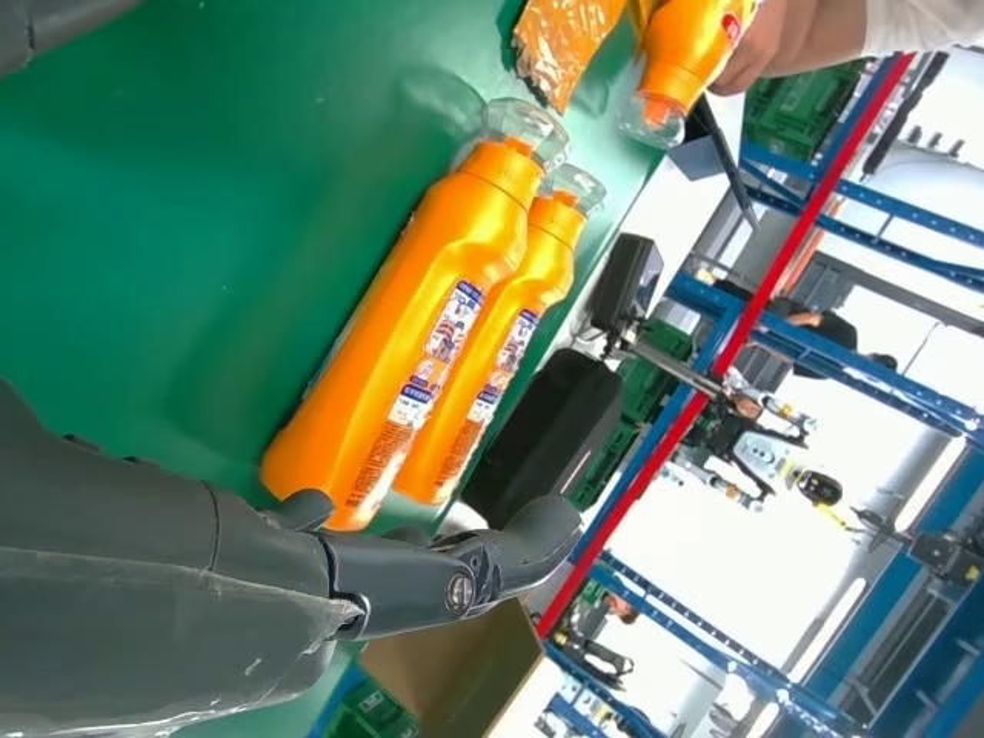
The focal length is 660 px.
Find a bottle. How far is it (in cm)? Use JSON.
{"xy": [538, 285], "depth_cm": 51.6}
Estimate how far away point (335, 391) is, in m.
0.408
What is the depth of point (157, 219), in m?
0.283
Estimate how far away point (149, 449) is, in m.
0.354
